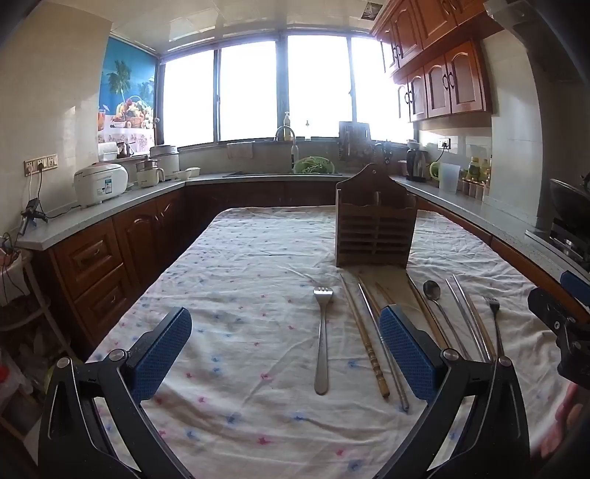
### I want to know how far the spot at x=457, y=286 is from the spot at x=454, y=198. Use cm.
About 75.4 centimeters.

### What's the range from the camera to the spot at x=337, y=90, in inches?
About 69.6 inches.

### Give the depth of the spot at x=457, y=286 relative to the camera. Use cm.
About 31.3 centimeters.

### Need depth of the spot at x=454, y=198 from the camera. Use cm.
About 82.3 centimeters.

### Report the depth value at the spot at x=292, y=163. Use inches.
About 69.0 inches.

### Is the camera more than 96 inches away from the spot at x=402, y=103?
No.

